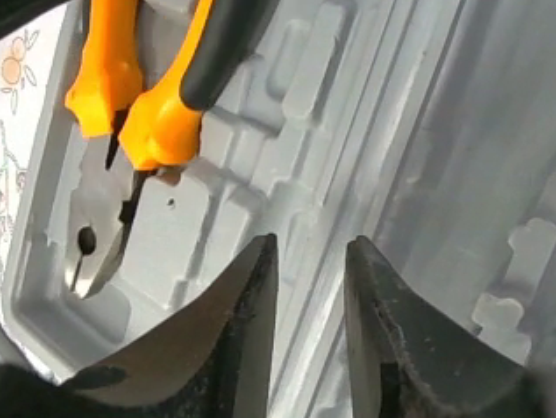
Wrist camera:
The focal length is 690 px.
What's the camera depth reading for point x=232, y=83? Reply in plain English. Its depth is about 209 millimetres.
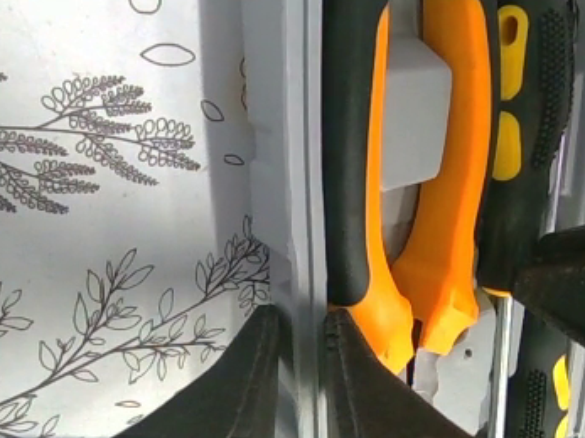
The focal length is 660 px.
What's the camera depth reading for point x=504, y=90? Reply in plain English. Its depth is about 167 millimetres.
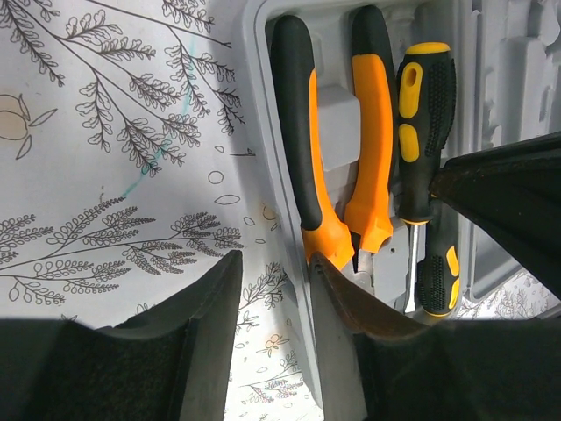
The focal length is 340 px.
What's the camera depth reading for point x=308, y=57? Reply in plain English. Its depth is about 124 millimetres.
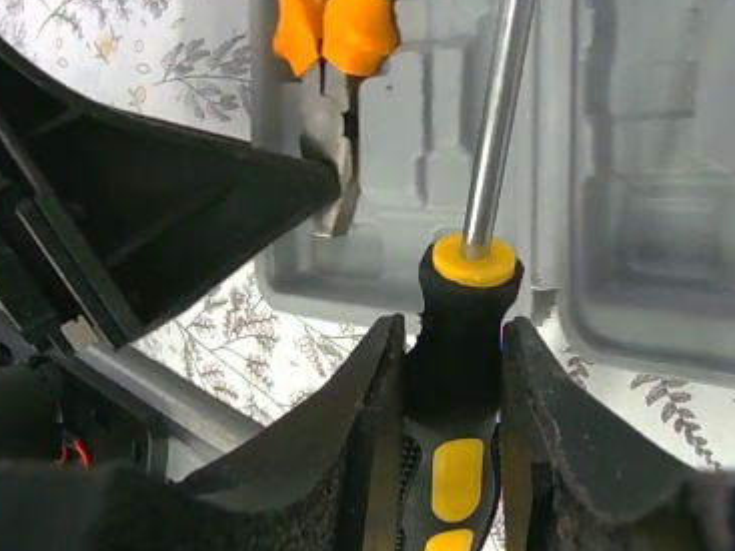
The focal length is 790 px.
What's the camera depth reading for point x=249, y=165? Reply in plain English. Its depth is about 246 millimetres.
